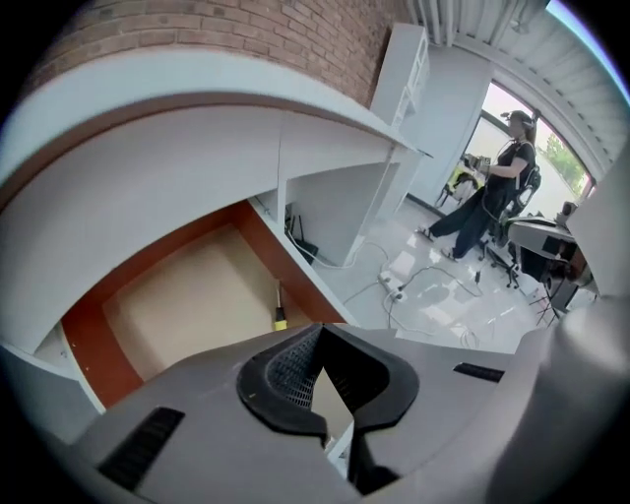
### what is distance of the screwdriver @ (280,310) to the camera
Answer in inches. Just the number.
9.1

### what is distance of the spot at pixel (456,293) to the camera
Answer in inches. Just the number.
39.4

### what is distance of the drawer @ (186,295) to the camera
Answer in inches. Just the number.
6.8

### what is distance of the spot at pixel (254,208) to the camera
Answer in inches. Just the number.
7.0

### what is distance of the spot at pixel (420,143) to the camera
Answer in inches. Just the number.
64.4

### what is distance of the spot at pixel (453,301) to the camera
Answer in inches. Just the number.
36.8

